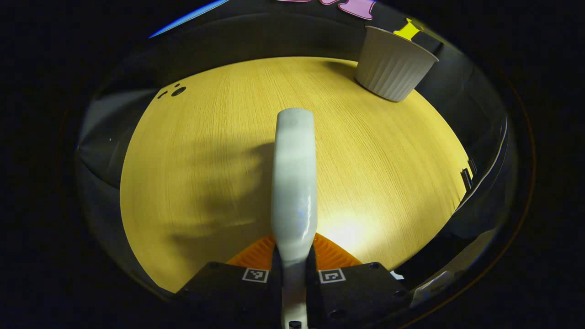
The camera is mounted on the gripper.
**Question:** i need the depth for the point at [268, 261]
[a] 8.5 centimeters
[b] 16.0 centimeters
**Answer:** [a] 8.5 centimeters

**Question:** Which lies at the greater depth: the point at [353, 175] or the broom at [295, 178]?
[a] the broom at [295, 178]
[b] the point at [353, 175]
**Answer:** [b] the point at [353, 175]

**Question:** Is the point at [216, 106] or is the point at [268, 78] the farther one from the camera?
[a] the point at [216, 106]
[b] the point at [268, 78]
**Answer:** [b] the point at [268, 78]

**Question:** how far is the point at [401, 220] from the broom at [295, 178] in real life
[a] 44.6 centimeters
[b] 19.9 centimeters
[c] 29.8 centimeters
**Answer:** [b] 19.9 centimeters

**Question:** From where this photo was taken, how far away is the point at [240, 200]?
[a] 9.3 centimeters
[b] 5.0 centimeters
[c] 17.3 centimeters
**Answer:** [c] 17.3 centimeters

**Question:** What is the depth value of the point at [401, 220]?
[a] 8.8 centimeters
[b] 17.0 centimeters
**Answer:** [b] 17.0 centimeters

